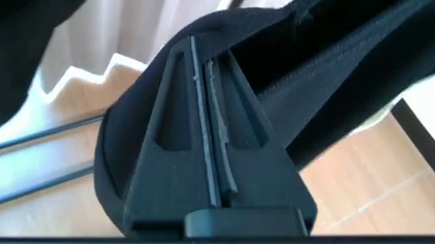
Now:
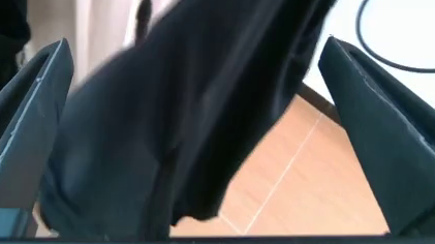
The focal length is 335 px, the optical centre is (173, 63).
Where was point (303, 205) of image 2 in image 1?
out of view
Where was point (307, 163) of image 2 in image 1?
[387, 216]
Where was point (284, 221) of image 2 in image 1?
out of view
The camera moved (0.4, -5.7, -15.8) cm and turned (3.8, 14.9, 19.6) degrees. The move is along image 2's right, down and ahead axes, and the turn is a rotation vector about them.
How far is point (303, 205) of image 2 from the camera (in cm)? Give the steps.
Same point in image 1: out of view, so can't triangulate
Depth by eye ~ 140.2 cm
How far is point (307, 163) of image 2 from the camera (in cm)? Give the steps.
Same point in image 1: (387, 216)
Lens distortion: too large to triangulate
Depth by eye ~ 153.9 cm
